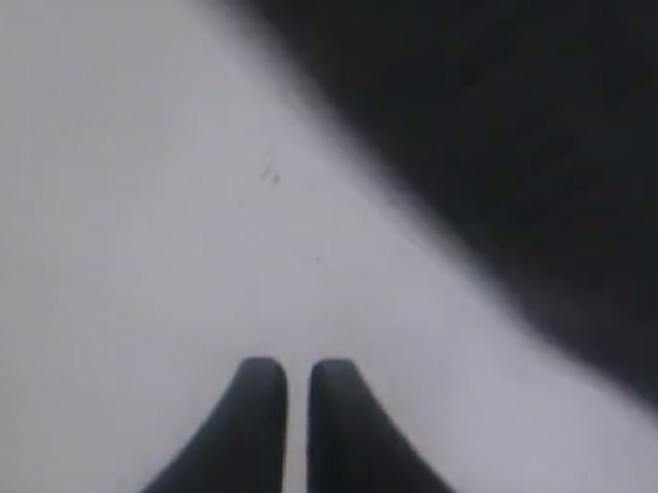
**How far does the camera sit from the spot at pixel (369, 347)?**
In this image, the depth of the spot at pixel (369, 347) is roughly 66.1 centimetres.

**ok so the spot at pixel (251, 490) and the spot at pixel (152, 367), which one is further away from the camera in this shot**
Seen from the camera, of the spot at pixel (251, 490) and the spot at pixel (152, 367) the further one is the spot at pixel (152, 367).

**need distance the spot at pixel (152, 367) to the spot at pixel (106, 234)**
The distance separating the spot at pixel (152, 367) and the spot at pixel (106, 234) is roughly 10.7 centimetres.

**depth of the spot at pixel (106, 234)**
The spot at pixel (106, 234) appears at a camera distance of 61.0 centimetres.

**Seen from the camera, which is farther off, the spot at pixel (160, 440) or the spot at pixel (8, 34)?**
Checking the spot at pixel (160, 440) against the spot at pixel (8, 34), the farther from the camera turns out to be the spot at pixel (160, 440).

**Give the depth of the spot at pixel (134, 468) relative to the camera.**
The spot at pixel (134, 468) appears at a camera distance of 67.4 centimetres.

